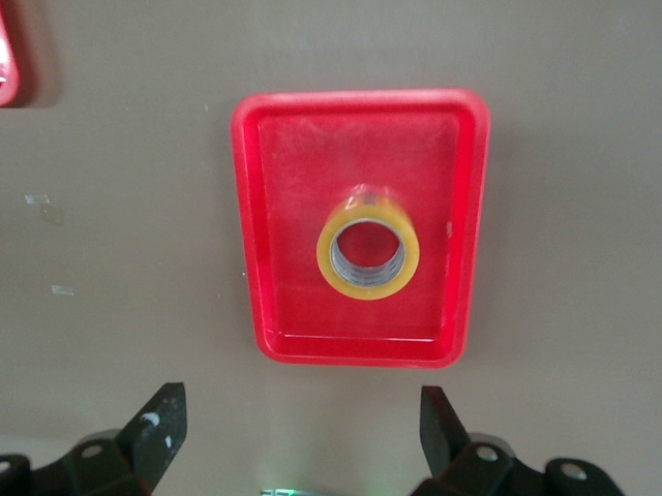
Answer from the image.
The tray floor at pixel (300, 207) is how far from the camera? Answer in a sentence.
In camera coordinates, the tray floor at pixel (300, 207) has a depth of 47.8 cm.
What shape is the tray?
The tray is a rectangle with rounded corners.
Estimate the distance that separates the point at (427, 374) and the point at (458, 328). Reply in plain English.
Straight-line distance, the point at (427, 374) to the point at (458, 328): 10.1 cm.
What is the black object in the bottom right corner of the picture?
It is one of the gripper's black fingers.
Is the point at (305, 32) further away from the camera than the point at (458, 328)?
no
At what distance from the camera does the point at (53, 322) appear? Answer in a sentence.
From the viewpoint of this photo, the point at (53, 322) is 58.2 cm away.
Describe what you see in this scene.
A red tray sits on a plain grey surface with a roll of yellowish tape inside it. Two black gripper fingers reach in from the bottom corners, and part of another red object shows at the top left. A few small scraps lie on the surface at the left.
